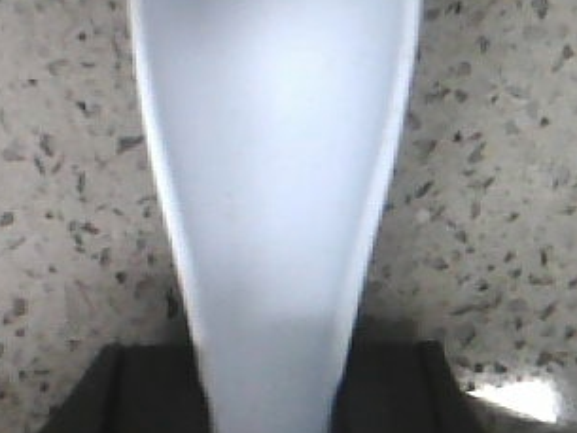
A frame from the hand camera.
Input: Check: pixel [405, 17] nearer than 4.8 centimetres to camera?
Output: No.
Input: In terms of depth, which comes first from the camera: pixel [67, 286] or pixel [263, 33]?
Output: Pixel [263, 33].
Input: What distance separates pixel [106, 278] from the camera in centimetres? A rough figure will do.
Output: 14 centimetres.
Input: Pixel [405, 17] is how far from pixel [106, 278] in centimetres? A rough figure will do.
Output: 6 centimetres.
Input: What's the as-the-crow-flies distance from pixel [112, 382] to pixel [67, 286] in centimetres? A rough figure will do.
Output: 4 centimetres.
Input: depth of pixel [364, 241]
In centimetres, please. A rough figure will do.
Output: 11 centimetres.
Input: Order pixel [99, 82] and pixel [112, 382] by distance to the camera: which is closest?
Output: Pixel [112, 382].
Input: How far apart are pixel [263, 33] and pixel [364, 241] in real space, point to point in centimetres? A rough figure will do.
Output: 3 centimetres.
